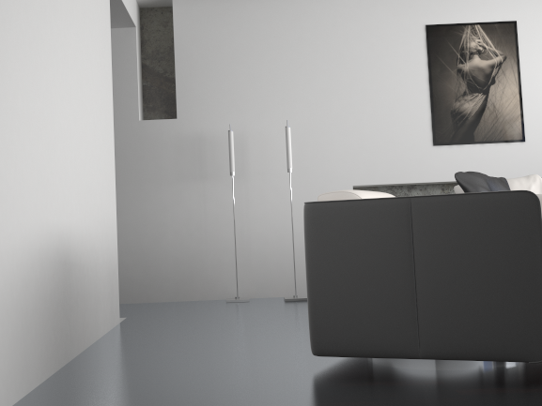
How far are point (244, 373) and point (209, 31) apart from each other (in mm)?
4080

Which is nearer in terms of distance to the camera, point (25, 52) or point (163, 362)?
point (25, 52)

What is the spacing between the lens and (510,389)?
279 cm

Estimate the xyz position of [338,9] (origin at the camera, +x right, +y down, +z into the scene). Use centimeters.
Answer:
(56, -160, 679)

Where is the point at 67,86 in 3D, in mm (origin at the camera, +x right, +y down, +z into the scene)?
(-970, -554, 3873)

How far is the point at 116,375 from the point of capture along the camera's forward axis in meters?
3.32

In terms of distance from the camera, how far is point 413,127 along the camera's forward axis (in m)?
6.78

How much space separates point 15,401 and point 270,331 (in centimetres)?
192

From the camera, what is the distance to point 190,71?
6.73 meters

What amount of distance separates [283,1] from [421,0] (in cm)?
114

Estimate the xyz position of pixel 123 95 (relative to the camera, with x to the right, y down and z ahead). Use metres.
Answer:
(-1.21, -0.89, 6.71)

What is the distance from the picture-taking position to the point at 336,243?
3.27 meters

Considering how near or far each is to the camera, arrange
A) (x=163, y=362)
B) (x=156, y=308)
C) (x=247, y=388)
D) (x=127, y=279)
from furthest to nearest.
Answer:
1. (x=127, y=279)
2. (x=156, y=308)
3. (x=163, y=362)
4. (x=247, y=388)

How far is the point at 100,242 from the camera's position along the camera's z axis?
463cm

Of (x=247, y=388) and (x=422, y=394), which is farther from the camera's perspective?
(x=247, y=388)

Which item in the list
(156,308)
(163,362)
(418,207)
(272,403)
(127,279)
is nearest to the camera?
(272,403)

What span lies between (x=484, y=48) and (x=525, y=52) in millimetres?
340

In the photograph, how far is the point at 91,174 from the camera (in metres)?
4.44

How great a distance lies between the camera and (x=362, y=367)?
3.32m

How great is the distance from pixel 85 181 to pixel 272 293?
2.77m

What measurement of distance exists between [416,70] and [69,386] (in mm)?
4530

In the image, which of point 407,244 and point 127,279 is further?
point 127,279

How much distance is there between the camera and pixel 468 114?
6796mm
